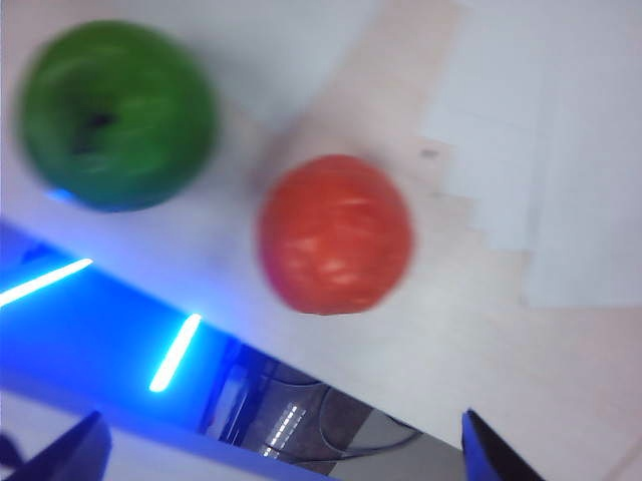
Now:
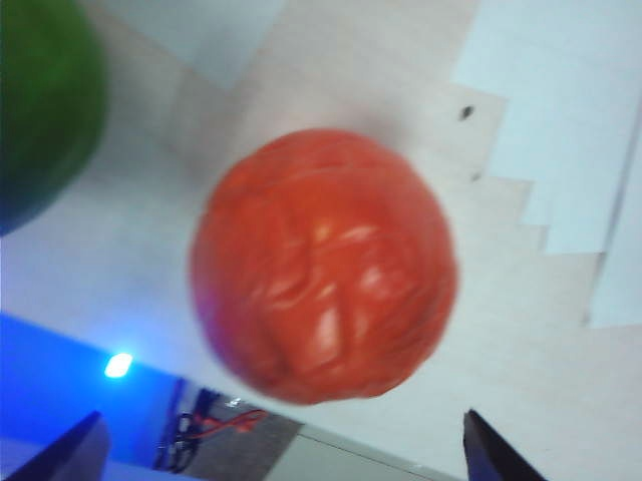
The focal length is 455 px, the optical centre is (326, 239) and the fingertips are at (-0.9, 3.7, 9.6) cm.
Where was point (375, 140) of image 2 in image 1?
[368, 163]
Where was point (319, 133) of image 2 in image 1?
[335, 156]
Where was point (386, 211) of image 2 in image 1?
[368, 192]
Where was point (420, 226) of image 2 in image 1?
[388, 201]
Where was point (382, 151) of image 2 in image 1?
[370, 167]
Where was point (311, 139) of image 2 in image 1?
[330, 158]
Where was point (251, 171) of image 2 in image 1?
[296, 174]
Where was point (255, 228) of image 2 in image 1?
[296, 200]
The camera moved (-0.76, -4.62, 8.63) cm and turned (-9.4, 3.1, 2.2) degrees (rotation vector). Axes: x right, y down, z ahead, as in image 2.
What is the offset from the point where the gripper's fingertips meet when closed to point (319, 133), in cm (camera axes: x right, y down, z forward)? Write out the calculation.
Match in image 1: (335, 156)
Lens distortion: small
Without the rotation = (335, 156) rotated by (9.4, -3.1, -2.2) degrees = (305, 76)
Disparity in y = 76 - 133 = -57 px
Pixels from centre = 76 - 239 = -163 px
Depth = (focal length × move down - pixels from centre × move ahead) / disparity = (455 × (-4.62) - (-163) × 8.63) / (-57) = (-2102.1 - (-1406.69)) / (-57) = -695.41 / (-57) = 12.2 cm
Right of the camera = (x - centre x) × depth / focal length = (319 - 326) × 12.2 / 455 = -0.2 cm
Down from the camera = (y - centre y) × depth / focal length = (133 - 239) × 12.2 / 455 = -2.8 cm
From the fingertips = (right, down, depth) - fingertips = (-0.2, -2.8, 12.2) - (-0.9, 3.7, 9.6) = (0.7, -6.5, 2.6) cm
Would closing now pinch that exact spot? no
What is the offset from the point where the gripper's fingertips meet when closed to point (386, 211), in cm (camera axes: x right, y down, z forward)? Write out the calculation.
Match in image 1: (368, 192)
Lens distortion: small
Without the rotation = (368, 192) rotated by (9.4, -3.1, -2.2) degrees = (341, 114)
Disparity in y = 114 - 211 = -97 px
Pixels from centre = 114 - 239 = -125 px
Depth = (focal length × move down - pixels from centre × move ahead) / disparity = (455 × (-4.62) - (-125) × 8.63) / (-97) = (-2102.1 - (-1078.75)) / (-97) = -1023.35 / (-97) = 10.6 cm
Right of the camera = (x - centre x) × depth / focal length = (386 - 326) × 10.6 / 455 = 1.4 cm
Down from the camera = (y - centre y) × depth / focal length = (211 - 239) × 10.6 / 455 = -0.7 cm
From the fingertips = (right, down, depth) - fingertips = (1.4, -0.7, 10.6) - (-0.9, 3.7, 9.6) = (2.3, -4.4, 1.0) cm
Would closing now pinch that exact spot? no
